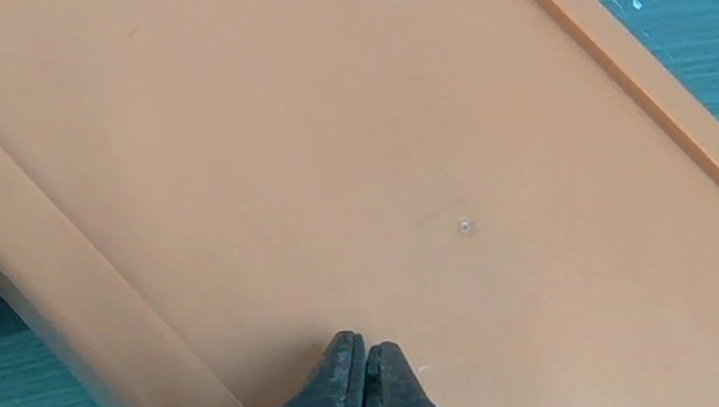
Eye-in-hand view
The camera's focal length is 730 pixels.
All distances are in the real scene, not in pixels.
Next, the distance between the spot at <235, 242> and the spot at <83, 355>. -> My estimate is 1.5 in.
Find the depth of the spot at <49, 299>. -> Somewhere near 5.4 in.
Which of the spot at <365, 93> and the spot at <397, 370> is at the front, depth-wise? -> Looks like the spot at <397, 370>.
